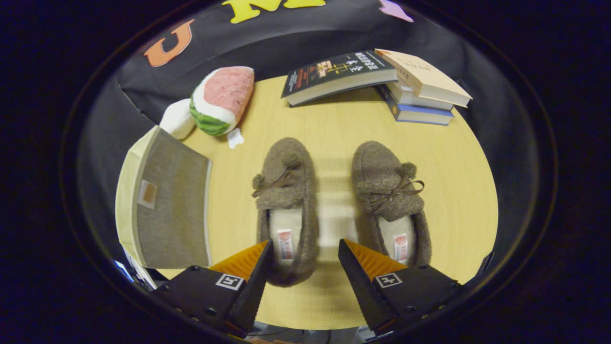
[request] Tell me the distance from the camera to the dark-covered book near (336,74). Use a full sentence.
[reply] The distance from the camera to the dark-covered book near (336,74) is 25.8 cm.
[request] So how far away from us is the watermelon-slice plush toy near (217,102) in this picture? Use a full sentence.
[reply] Relative to the camera, the watermelon-slice plush toy near (217,102) sits at a depth of 25.3 cm.
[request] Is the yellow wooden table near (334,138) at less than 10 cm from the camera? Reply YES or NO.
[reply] NO
